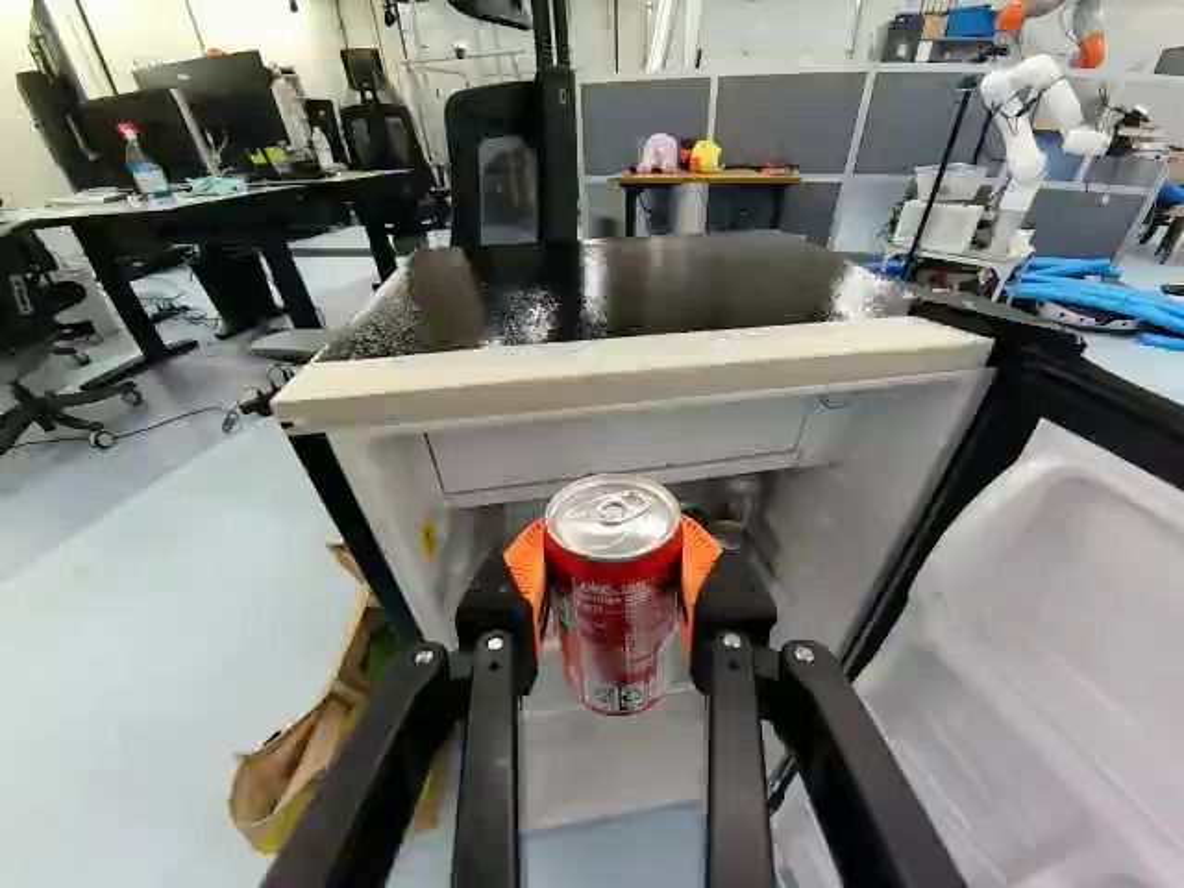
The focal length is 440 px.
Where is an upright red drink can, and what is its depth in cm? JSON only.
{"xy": [618, 622], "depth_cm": 17.5}
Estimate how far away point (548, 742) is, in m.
0.661
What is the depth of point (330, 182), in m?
1.670
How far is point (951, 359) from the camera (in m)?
0.281
